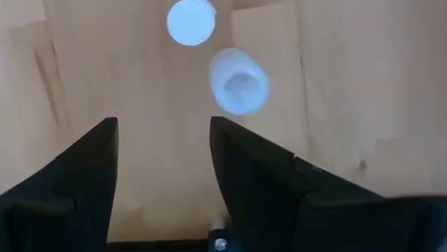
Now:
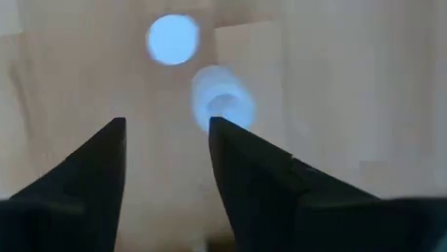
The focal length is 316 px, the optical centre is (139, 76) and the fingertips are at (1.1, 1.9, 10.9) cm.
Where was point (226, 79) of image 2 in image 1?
[243, 60]
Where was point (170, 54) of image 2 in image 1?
[188, 35]
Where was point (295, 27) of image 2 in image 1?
[312, 9]
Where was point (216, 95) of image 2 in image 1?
[233, 75]
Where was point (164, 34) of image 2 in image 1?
[183, 17]
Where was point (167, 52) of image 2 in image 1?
[185, 34]
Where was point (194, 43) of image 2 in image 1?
[212, 25]
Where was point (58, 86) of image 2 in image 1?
[81, 70]
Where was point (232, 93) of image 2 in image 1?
[249, 74]
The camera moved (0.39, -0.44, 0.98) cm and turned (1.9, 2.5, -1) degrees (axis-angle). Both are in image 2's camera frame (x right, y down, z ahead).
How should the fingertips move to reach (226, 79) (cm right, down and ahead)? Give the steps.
In image 1: (243, 60)
Lens distortion: small
Corrected for the turn = (243, 60) rotated by (-1.9, -2.5, 1) degrees = (228, 72)
Disparity in y = 72 − 79 = -7 px, too small to triangulate
Estimated depth ≈ 18.8 cm
Right of the camera = (x − centre x) × depth / focal length = (226 − 139) × 18.8 / 316 = 5.2 cm
Down from the camera = (y − centre y) × depth / focal length = (79 − 76) × 18.8 / 316 = 0.2 cm
From the fingertips = (right, down, depth) − fingertips = (5.2, 0.2, 18.8) − (1.1, 1.9, 10.9) = (4.1, -1.7, 7.9) cm
Would closing now pinch that exact spot? no
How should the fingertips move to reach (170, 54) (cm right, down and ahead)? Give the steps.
In image 1: (188, 35)
Lens distortion: small
Corrected for the turn = (188, 35) rotated by (-1.9, -2.5, 1) degrees = (174, 47)
Disparity in y = 47 − 54 = -7 px, too small to triangulate
Estimated depth ≈ 16.5 cm
Right of the camera = (x − centre x) × depth / focal length = (170 − 139) × 16.5 / 316 = 1.6 cm
Down from the camera = (y − centre y) × depth / focal length = (54 − 76) × 16.5 / 316 = -1.1 cm
From the fingertips = (right, down, depth) − fingertips = (1.6, -1.1, 16.5) − (1.1, 1.9, 10.9) = (0.5, -3.0, 5.6) cm
Would closing now pinch that exact spot? no
